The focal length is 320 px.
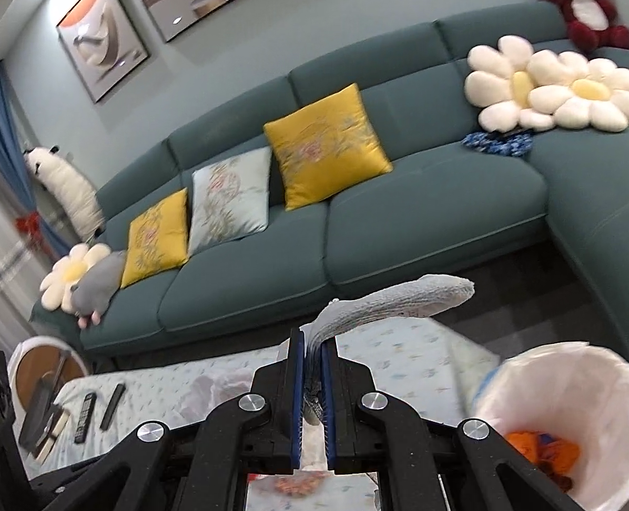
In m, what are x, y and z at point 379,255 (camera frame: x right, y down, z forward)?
(0.181, -0.001, 0.902)

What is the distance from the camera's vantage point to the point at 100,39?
126.1 centimetres

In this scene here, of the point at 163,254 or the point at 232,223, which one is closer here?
the point at 232,223

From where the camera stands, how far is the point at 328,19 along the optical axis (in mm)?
1220

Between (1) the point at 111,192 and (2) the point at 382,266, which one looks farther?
(1) the point at 111,192

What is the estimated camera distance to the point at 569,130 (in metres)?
0.820

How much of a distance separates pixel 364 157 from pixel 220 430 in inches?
45.77

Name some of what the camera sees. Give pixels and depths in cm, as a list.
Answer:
- grey face mask (388, 302): 11.3 cm
- white liner (573, 410): 35.3 cm
- small round side table (42, 367): 117.1 cm

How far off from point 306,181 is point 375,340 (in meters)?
0.821

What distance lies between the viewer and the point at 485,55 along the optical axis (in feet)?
3.336

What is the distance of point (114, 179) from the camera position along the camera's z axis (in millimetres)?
1677

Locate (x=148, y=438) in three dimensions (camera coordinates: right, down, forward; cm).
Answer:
(-3.9, 4.3, 6.1)

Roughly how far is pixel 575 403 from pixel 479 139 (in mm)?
951

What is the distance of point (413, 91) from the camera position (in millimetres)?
1202

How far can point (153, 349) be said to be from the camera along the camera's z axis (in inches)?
49.99

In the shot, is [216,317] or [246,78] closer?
[216,317]

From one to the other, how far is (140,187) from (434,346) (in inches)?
68.58

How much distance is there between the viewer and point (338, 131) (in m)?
1.167
